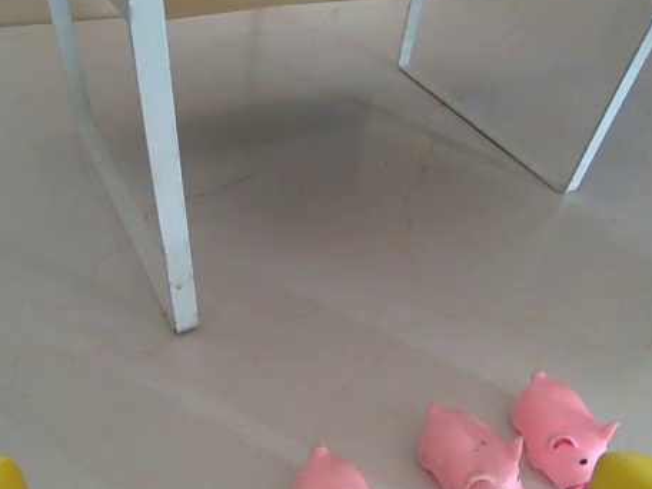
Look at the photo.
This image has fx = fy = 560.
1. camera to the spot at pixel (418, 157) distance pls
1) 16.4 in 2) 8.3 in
1
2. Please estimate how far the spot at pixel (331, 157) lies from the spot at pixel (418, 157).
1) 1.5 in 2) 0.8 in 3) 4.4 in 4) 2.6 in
4
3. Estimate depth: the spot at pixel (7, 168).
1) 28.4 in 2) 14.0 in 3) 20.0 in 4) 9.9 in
2
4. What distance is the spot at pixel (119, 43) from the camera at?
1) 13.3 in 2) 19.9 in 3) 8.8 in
2
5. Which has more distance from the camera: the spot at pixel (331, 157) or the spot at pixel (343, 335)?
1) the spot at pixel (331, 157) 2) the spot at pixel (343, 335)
1
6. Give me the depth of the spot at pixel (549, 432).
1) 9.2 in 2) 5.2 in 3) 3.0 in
1
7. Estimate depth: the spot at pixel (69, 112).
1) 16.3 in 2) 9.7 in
1
